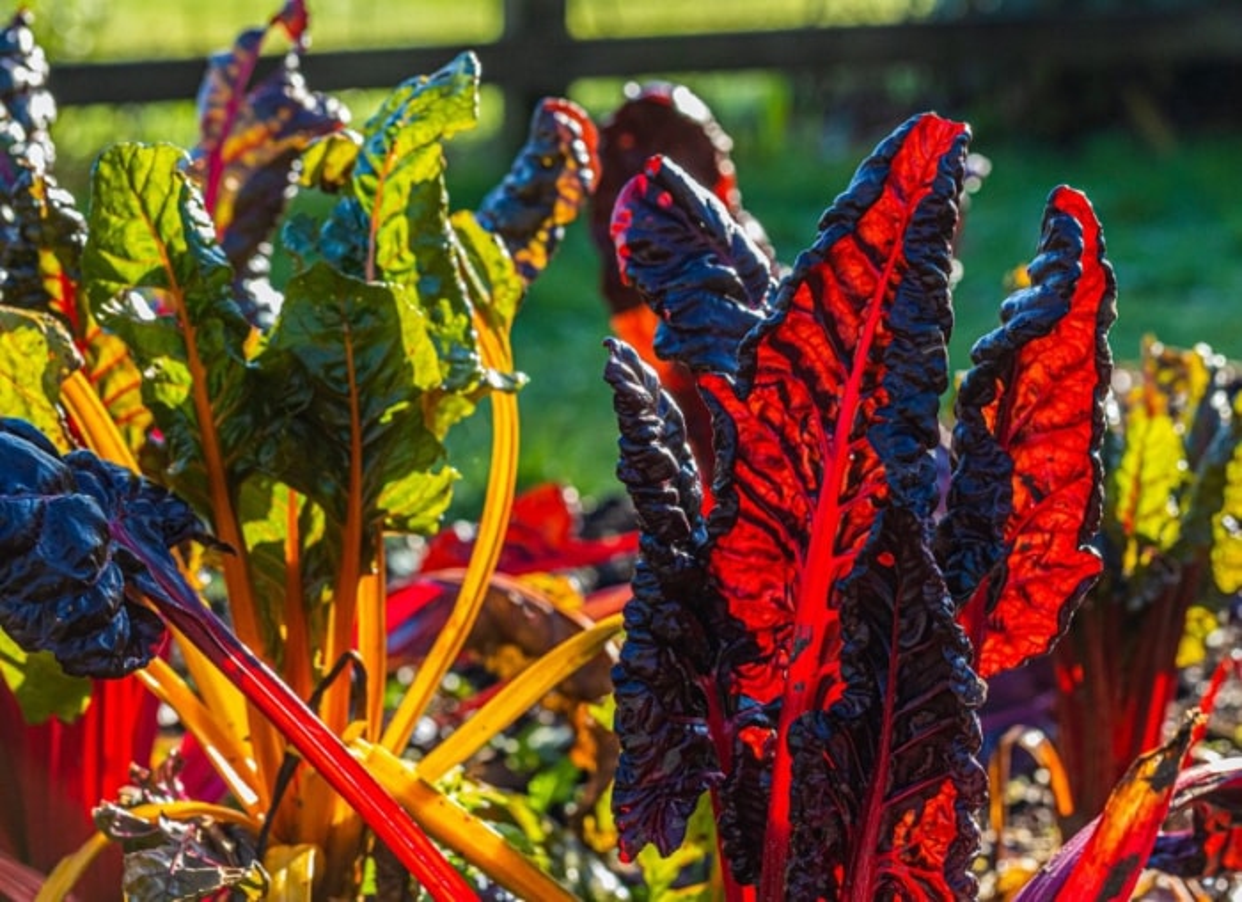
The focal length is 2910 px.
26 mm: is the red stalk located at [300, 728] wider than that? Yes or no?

No

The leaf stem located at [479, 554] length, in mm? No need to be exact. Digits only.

203

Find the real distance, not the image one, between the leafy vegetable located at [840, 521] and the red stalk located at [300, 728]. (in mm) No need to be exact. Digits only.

231

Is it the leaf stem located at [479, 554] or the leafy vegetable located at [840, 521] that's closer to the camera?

leafy vegetable

